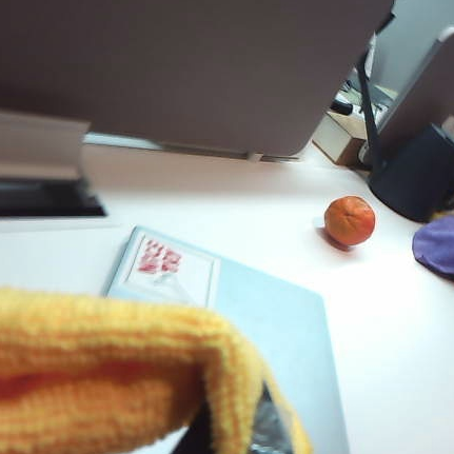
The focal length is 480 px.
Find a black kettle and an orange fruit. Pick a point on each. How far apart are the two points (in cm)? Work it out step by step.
Black kettle: at (422, 175), depth ~ 97.8 cm
Orange fruit: at (351, 220), depth ~ 71.4 cm
Offset in the image plane ~ 20.0 cm
Depth offset = 97.8 - 71.4 = 26.4 cm
Distance = sqrt(offset in the image plane**2 + depth offset**2) = sqrt(20.0**2 + 26.4**2) = 33.1 cm
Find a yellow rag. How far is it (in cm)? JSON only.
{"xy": [81, 376], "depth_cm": 8.9}
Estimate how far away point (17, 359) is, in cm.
8.6
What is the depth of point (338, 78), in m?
0.795
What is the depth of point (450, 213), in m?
1.081
